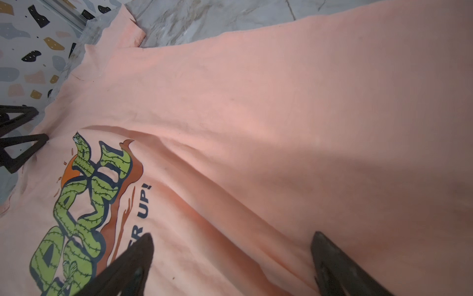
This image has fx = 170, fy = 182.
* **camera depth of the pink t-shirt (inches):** 4.2
